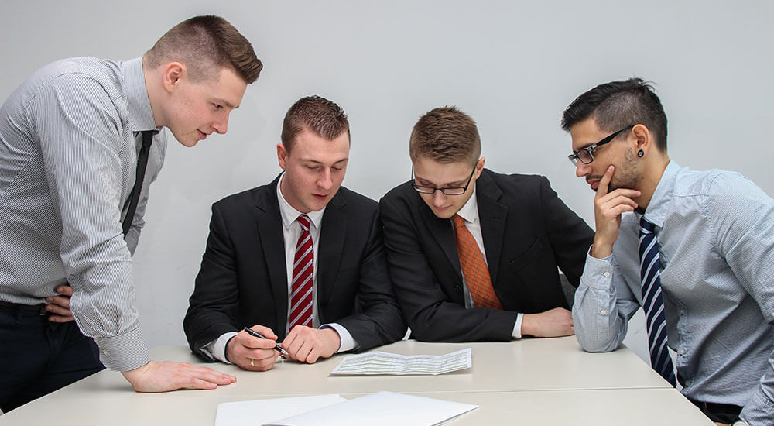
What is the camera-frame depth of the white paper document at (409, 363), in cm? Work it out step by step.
Edges: (336, 365), (472, 360)
Actual span across the line of sight ≈ 37.6 cm
Apparent span = sqrt((472 - 336)^2 + (365 - 360)^2) = 136 px
Focal length ≈ 610 px
Depth = focal length * actual span / apparent span = 610 * 37.6 / 136 = 168.6 cm
